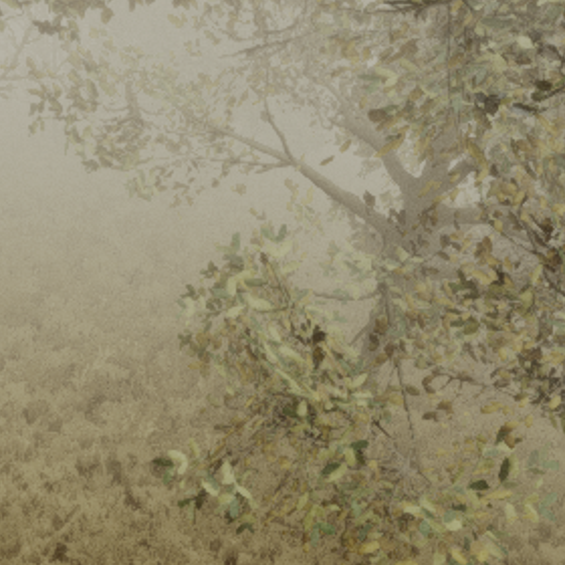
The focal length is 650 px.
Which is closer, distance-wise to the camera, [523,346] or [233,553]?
[523,346]

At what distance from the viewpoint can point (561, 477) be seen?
910cm

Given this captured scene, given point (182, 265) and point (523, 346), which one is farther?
point (182, 265)

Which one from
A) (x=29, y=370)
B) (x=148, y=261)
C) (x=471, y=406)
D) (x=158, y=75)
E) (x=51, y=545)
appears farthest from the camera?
(x=148, y=261)

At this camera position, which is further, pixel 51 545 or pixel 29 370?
pixel 29 370

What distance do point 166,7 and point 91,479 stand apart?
2118 centimetres

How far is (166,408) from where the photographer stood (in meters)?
9.65

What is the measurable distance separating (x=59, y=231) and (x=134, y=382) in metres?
6.88

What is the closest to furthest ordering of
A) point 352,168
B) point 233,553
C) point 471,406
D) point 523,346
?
point 523,346 → point 233,553 → point 471,406 → point 352,168

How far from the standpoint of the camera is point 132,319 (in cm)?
1165

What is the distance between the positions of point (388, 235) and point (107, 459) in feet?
16.3

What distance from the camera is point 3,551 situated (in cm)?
648

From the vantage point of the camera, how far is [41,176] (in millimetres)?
18896

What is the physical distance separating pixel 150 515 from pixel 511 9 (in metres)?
6.40

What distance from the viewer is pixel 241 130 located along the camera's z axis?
3299 cm

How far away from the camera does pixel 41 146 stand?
2241 centimetres

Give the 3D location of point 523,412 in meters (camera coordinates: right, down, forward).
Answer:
(4.20, 2.34, 11.55)

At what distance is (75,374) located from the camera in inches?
357

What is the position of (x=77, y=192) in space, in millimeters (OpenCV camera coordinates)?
(-6193, -2630, 19198)

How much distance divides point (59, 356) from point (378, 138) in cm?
563

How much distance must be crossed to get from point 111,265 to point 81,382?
4953 mm

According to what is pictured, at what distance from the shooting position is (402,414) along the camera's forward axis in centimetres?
1016

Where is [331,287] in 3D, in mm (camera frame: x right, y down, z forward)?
(1108, 173, 15378)
